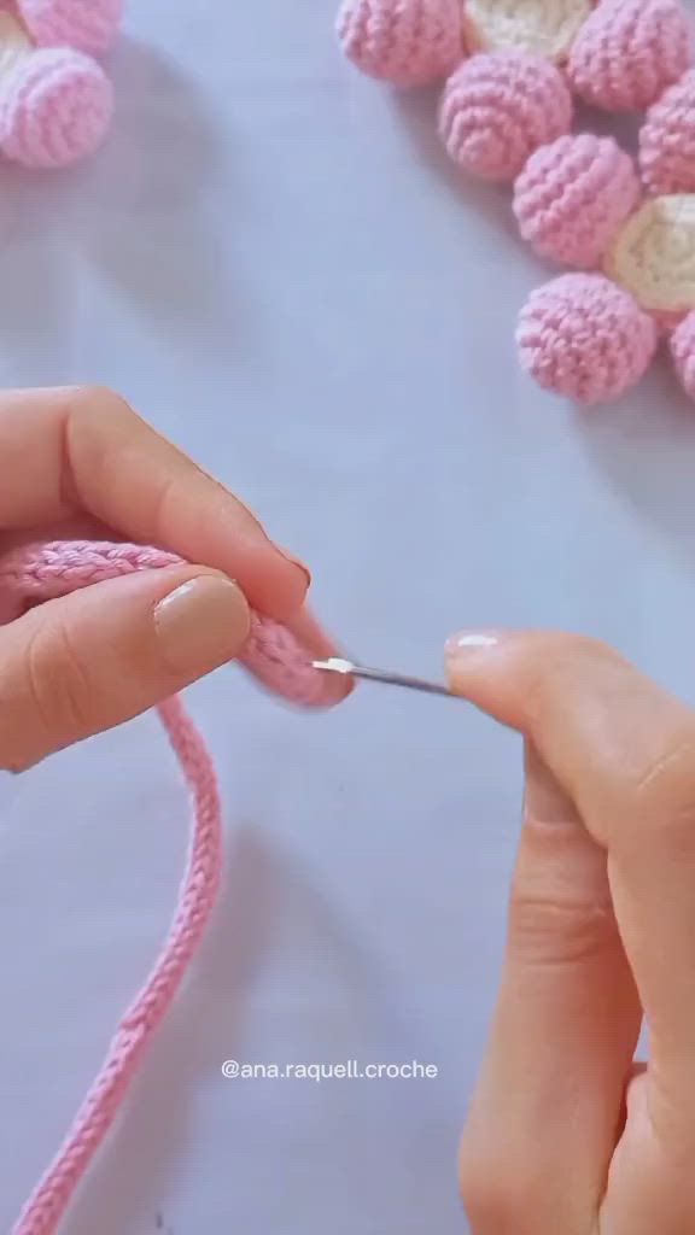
> What's the range from the camera to the pink crocheted bead seen at (585, 339)?
0.340 metres
> Please compare the point at (672, 874) and the point at (503, 546) and say which is nearer to the camera.
The point at (672, 874)
> How far is the point at (202, 386) from where the picture was taken?
0.354 metres
> From the camera, how far is the point at (241, 419)?
0.352 metres
